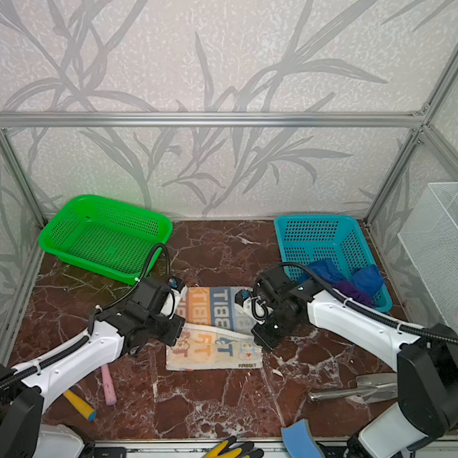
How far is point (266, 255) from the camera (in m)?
1.14
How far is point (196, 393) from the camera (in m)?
0.86
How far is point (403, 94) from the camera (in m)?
0.94
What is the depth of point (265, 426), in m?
0.81
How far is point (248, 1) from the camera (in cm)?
77.9
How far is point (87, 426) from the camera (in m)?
0.81
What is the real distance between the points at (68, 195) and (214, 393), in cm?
80.8
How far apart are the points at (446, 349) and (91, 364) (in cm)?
51.1
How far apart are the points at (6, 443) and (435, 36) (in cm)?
117.5
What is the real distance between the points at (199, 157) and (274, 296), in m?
0.56
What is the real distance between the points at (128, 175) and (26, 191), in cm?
34.1
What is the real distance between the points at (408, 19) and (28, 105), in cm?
97.7
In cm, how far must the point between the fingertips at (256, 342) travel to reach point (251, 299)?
14.0
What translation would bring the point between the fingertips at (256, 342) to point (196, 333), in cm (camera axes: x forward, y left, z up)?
2.0, 15.2, 2.0
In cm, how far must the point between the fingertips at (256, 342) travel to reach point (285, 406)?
16.2
